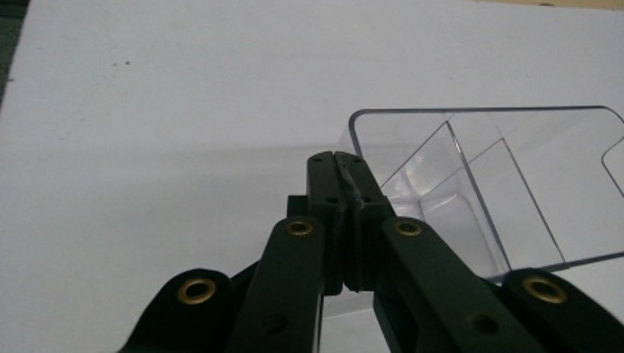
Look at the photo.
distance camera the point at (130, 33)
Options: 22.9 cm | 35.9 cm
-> 22.9 cm
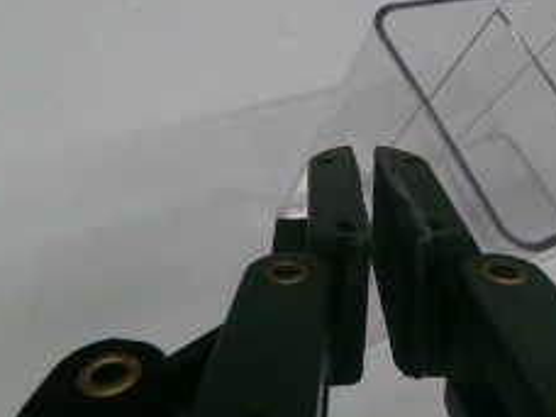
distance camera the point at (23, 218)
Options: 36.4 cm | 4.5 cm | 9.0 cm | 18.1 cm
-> 18.1 cm
